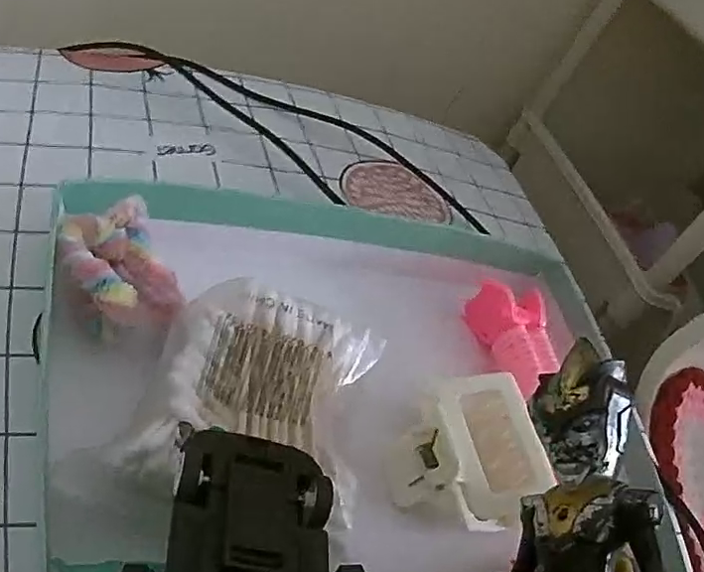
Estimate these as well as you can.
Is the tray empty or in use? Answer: It is in use, with several items in it.
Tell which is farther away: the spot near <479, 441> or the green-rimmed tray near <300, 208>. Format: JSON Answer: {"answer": "green-rimmed tray"}
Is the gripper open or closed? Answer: Can't tell from this view
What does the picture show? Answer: A shallow tray with a mint-green rim sits on a grid-patterned surface, holding a clear bag of cotton swabs, a fuzzy pastel twisted band, a bright pink plastic item and a cream plastic item, with a black object and a dark toy figure in the foreground.
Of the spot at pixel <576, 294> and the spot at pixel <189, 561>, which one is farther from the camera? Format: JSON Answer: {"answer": "spot at pixel <576, 294>"}
